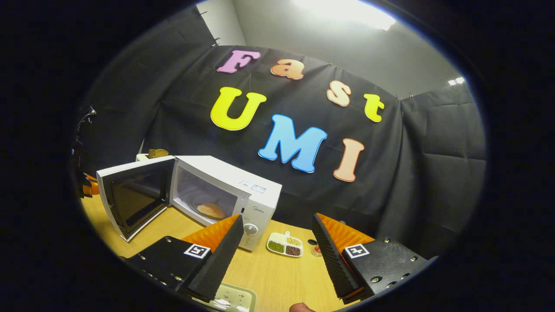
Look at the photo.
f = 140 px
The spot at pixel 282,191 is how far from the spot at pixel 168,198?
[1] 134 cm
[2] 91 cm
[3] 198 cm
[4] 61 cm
[4]
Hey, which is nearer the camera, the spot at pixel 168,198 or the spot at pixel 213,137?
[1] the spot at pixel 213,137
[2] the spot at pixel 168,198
[2]
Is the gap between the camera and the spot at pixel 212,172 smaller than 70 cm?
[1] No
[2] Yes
[2]
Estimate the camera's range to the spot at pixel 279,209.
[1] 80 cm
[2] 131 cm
[1]
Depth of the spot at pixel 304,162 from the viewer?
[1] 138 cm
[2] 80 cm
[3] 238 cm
[2]
